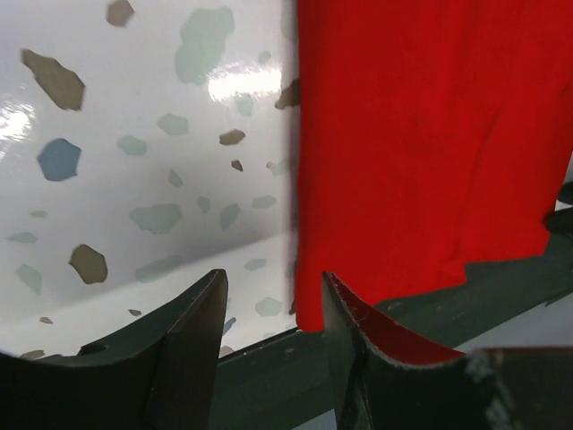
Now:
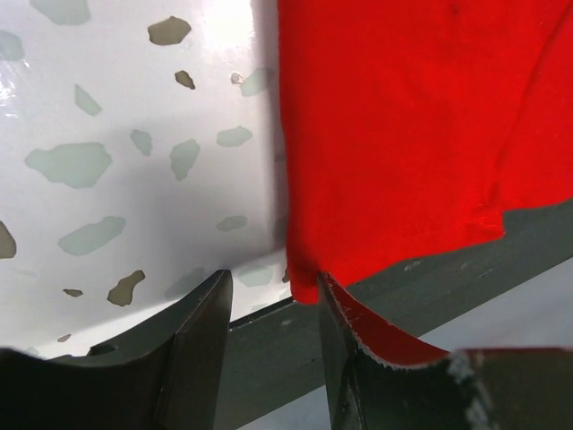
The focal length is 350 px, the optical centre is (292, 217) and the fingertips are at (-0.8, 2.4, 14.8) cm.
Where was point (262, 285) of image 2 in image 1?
[273, 316]
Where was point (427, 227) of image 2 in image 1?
[405, 273]
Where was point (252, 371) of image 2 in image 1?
[258, 394]
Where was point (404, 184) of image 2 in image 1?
[384, 238]
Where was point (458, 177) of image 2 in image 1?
[426, 234]
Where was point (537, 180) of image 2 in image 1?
[490, 238]
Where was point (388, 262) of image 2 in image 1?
[373, 299]
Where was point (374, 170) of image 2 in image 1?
[362, 228]
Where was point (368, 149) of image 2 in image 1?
[357, 212]
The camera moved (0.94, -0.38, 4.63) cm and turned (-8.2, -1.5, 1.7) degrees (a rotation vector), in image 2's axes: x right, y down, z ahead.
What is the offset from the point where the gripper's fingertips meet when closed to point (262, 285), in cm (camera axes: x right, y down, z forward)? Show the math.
In image 1: (273, 316)
Lens distortion: small
Corrected for the turn = (273, 316) rotated by (8.2, 1.5, -1.7) degrees = (285, 264)
Parallax in x = 285 - 262 = 23 px
Pixels from centre = 285 - 292 = -7 px
Depth = (focal length * move right - pixels from centre * move ahead) / parallax = (350 * 0.94 - (-7) * 4.63) / 23 = (329 - (-32.41)) / 23 = 361.41 / 23 = 15.7 cm
Right of the camera = (x - centre x) * depth / focal length = (262 - 292) * 15.7 / 350 = -1.3 cm
Down from the camera = (y - centre y) * depth / focal length = (285 - 217) * 15.7 / 350 = 3.1 cm
From the fingertips = (right, down, depth) - fingertips = (-1.3, 3.1, 15.7) - (-0.8, 2.4, 14.8) = (-0.5, 0.7, 0.9) cm
Between the fingers? maybe
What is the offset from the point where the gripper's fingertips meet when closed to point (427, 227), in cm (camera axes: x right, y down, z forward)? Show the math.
In image 1: (405, 273)
Lens distortion: small, but the point shifts too little to triangulate reliably
Depth ~ 16.7 cm
Right of the camera = (x - centre x) * depth / focal length = (427 - 292) * 16.7 / 350 = 6.4 cm
Down from the camera = (y - centre y) * depth / focal length = (227 - 217) * 16.7 / 350 = 0.5 cm
From the fingertips = (right, down, depth) - fingertips = (6.4, 0.5, 16.7) - (-0.8, 2.4, 14.8) = (7.2, -1.9, 1.9) cm
Between the fingers? no
